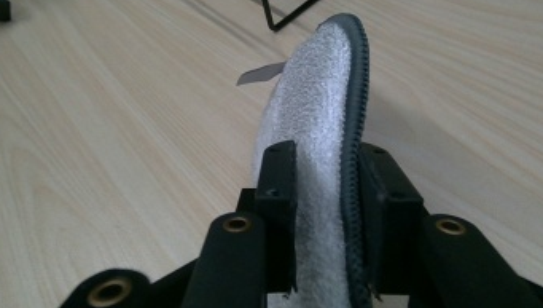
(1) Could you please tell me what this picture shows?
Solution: A black gripper is holding a fuzzy, light grey item with a dark stitched edge.
(2) As seen in the photo, which lies farther from the camera: the spot at (333, 229) or the point seen at (314, 102)? Answer in JSON.
Solution: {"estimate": "point seen at (314, 102)"}
(3) Where along the depth axis is the spot at (225, 64), counting from the camera? (in inches) Roughly is fine. Answer in JSON.
Solution: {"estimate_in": 9}
(4) How far off is the spot at (69, 184) from whoever took this picture? (in inches) Roughly is fine. Answer in JSON.
Solution: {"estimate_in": 8}
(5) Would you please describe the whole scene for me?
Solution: Two black gripper jaws with brass-coloured fittings are closed around a soft, light grey fabric item that has dark stitched edging and a small grey tab sticking out of one side. Behind it is a pale surface with a wood-grain pattern. Part of a thin, black, bent piece that looks like wire can be seen at the top of the picture, and a small dark object is at the top left corner.
(6) Which of these is closer to the viewer: the spot at (66, 168) or the spot at (421, 130)? Answer in JSON.
Solution: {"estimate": "spot at (421, 130)"}
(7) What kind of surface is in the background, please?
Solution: A light, wood-grain surface.
